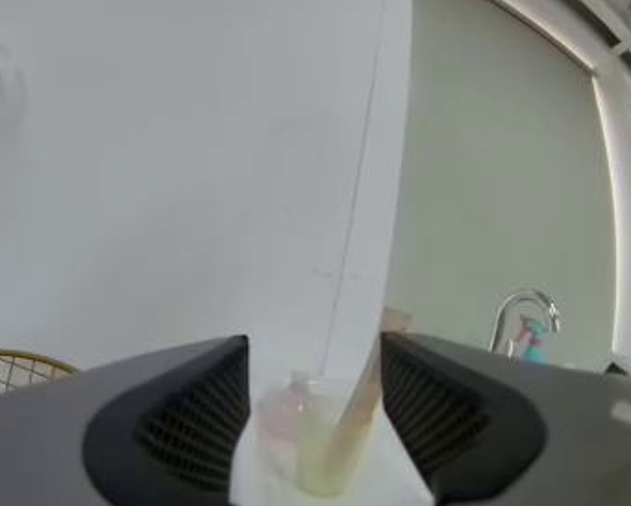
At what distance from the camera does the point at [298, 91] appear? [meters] Approximately 0.533 meters.
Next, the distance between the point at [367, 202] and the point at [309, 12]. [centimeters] Somewhere around 52.2 centimeters.
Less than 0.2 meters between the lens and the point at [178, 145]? No.
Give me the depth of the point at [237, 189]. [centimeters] 49.6 centimeters, roughly.
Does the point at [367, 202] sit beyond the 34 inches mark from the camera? No.
